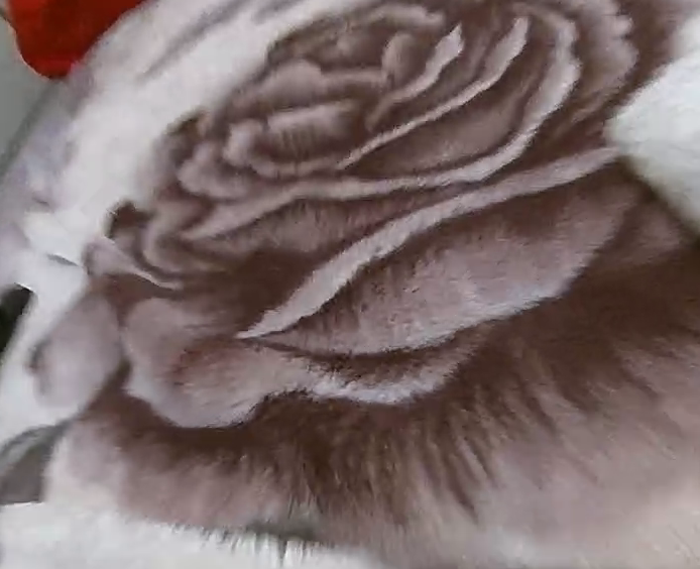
Question: Give me the range from the camera to pixel column 628, row 203.
Answer: approx. 9.3 in

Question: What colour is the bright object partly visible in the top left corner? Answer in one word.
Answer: Red

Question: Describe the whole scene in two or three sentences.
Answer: A soft, fuzzy fabric fills most of the view, printed with a large rose in brownish-mauve shades against white. Part of a bright object shows in the top left corner, with some grey areas along the left edge.

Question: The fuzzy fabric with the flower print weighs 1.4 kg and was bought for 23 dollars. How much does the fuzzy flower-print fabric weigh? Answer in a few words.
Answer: 1.4 kg

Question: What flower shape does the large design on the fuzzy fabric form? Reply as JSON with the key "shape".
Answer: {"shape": "rose"}

Question: Range to the rose-print blanket located at column 394, row 251?
Answer: approx. 11.0 in

